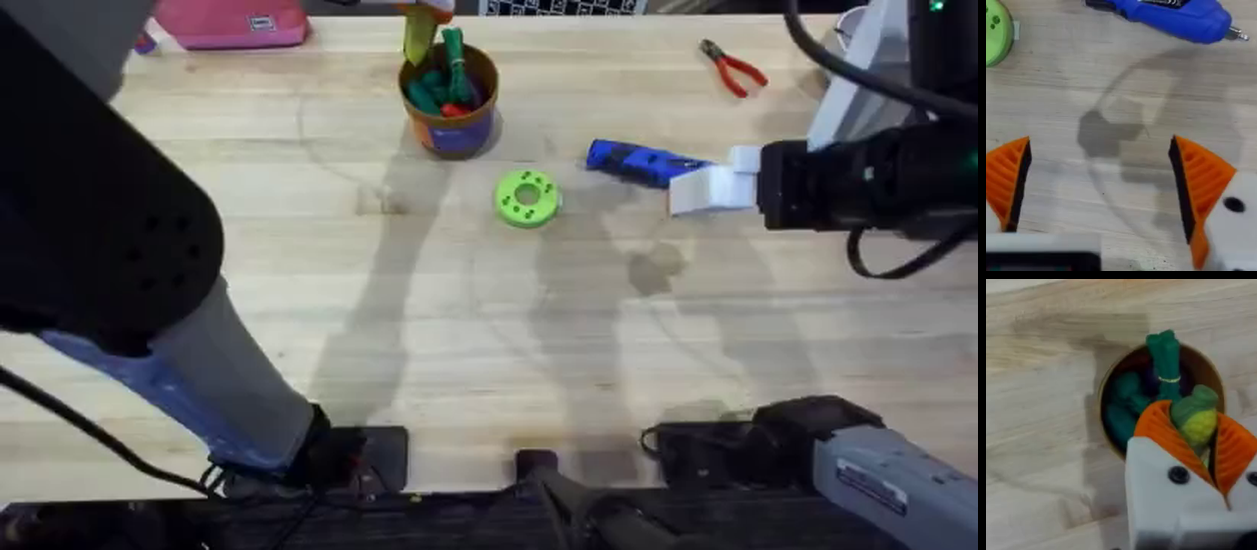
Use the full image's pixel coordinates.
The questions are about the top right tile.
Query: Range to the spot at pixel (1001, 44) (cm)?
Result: approx. 31.6 centimetres
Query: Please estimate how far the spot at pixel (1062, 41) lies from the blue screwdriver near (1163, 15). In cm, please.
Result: approx. 12.4 centimetres
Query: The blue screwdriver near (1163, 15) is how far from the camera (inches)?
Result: approx. 11.1 inches
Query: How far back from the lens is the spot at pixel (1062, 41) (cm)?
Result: approx. 33.1 centimetres
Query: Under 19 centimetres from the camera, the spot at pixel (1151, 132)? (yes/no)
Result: no
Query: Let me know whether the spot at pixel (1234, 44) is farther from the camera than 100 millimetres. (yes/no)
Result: yes
